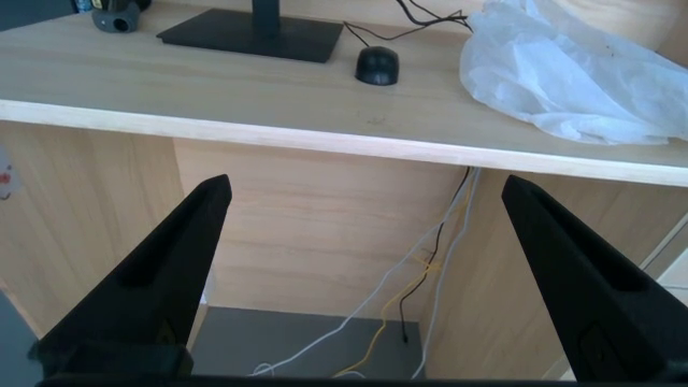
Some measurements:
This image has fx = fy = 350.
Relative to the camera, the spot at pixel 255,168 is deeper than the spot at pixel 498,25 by 0.50 meters.
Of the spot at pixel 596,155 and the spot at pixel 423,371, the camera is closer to the spot at pixel 596,155.
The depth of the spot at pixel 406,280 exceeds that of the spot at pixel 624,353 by 1.02 meters.
